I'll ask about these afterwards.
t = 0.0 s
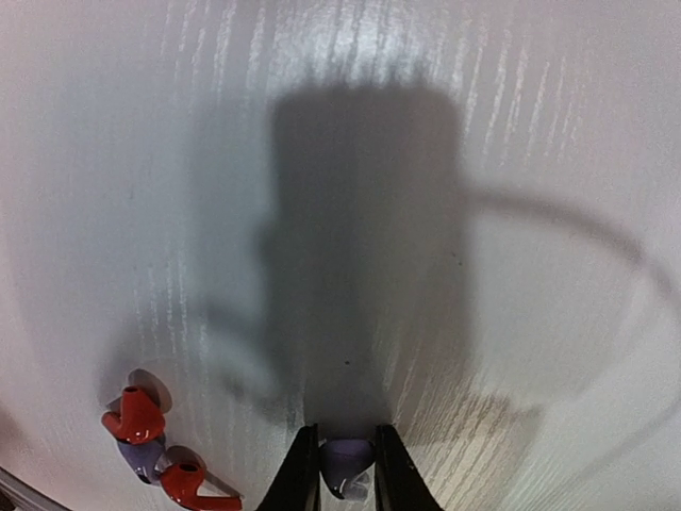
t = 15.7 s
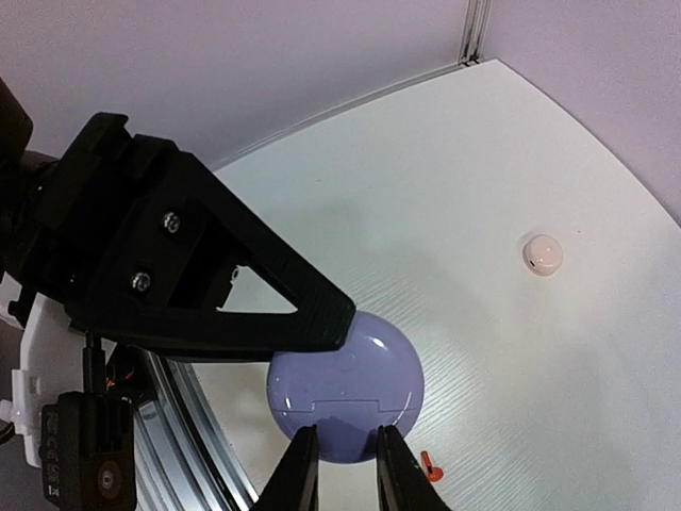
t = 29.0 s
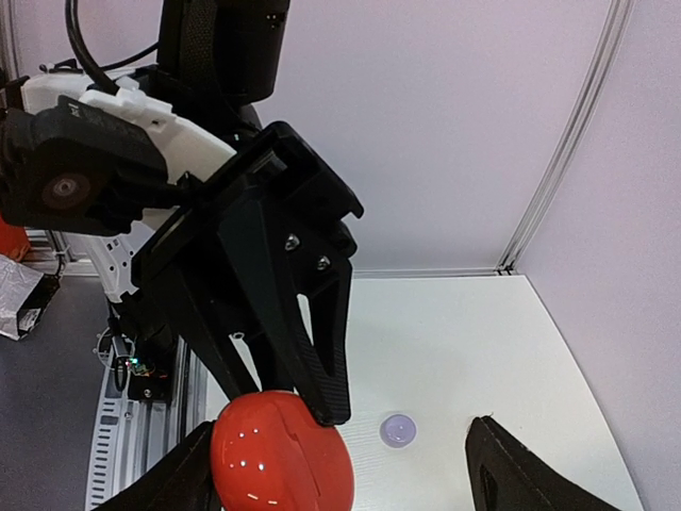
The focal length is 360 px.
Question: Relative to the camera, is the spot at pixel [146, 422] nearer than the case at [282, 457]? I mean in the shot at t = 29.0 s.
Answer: No

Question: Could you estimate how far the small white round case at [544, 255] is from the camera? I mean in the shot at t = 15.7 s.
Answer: The camera is separated from the small white round case at [544, 255] by 38.2 centimetres.

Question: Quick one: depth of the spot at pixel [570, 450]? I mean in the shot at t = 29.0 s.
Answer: The z-distance from the camera to the spot at pixel [570, 450] is 47.4 centimetres.

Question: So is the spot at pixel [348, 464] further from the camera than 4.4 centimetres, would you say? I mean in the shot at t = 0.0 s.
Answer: Yes

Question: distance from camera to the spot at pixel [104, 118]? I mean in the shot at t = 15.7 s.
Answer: Seen from the camera, the spot at pixel [104, 118] lies at a depth of 9.7 centimetres.

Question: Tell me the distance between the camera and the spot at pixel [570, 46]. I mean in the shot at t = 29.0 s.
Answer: Along the camera's viewing axis, the spot at pixel [570, 46] is 50.0 centimetres out.

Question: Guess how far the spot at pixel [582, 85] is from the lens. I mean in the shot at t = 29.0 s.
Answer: The camera sees the spot at pixel [582, 85] at a depth of 55.6 centimetres.

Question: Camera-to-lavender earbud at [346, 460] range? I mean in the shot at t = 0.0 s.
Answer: Seen from the camera, the lavender earbud at [346, 460] lies at a depth of 8.8 centimetres.

